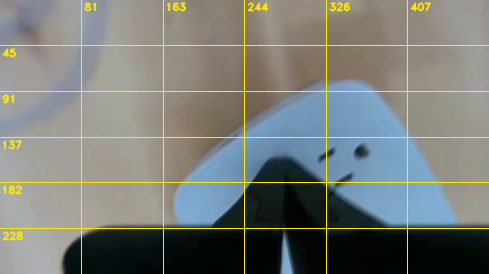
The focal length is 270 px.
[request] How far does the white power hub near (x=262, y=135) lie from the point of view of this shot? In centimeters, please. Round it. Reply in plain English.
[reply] From the viewpoint of this photo, the white power hub near (x=262, y=135) is 11 centimetres away.
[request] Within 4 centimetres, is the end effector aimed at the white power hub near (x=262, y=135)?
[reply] yes
